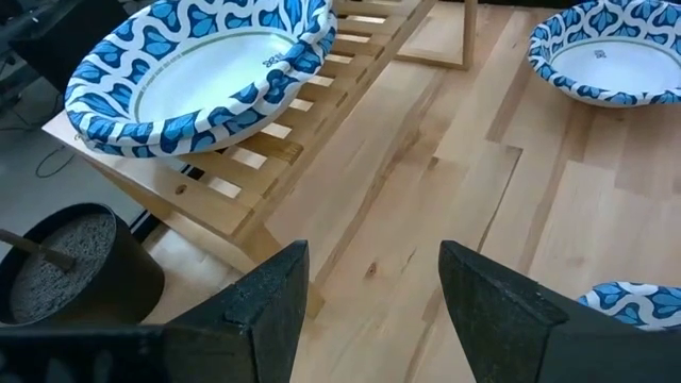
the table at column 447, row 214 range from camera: 35.4 cm.
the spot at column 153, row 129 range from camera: 17.4 cm.
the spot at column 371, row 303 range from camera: 32.0 cm.
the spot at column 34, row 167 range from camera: 210.7 cm.
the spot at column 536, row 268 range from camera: 30.4 cm.
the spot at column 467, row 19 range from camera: 42.7 cm.
